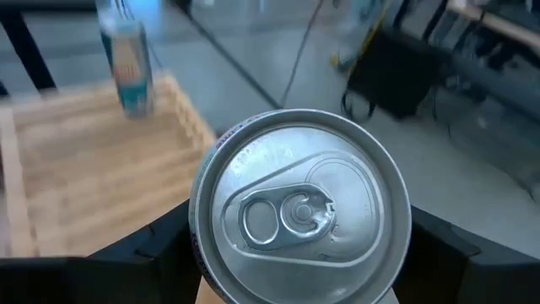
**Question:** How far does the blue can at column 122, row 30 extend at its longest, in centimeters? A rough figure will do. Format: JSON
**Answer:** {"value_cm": 14}

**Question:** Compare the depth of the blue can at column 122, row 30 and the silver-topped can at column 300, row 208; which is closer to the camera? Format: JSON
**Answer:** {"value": "silver-topped can"}

